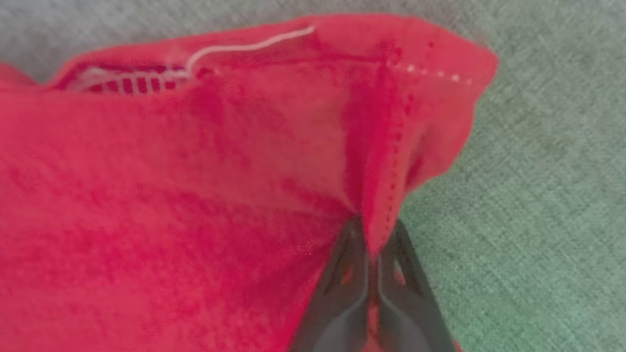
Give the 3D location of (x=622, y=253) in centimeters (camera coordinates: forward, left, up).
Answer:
(9.6, -7.5, -1.9)

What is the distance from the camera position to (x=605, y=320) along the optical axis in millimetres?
100

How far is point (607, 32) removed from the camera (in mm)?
86

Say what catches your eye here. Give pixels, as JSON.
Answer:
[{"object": "garment", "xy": [75, 208]}]

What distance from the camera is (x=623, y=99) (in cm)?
8.8

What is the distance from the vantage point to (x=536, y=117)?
0.298ft

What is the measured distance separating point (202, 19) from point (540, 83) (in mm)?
75

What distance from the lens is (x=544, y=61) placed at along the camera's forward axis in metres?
0.088

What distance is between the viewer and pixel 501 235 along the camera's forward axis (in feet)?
0.318

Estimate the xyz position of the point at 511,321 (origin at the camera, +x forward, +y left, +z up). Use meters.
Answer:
(0.101, -0.049, -0.036)

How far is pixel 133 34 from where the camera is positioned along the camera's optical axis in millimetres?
93

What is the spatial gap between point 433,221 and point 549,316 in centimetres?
3.9

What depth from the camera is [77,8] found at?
9.3cm
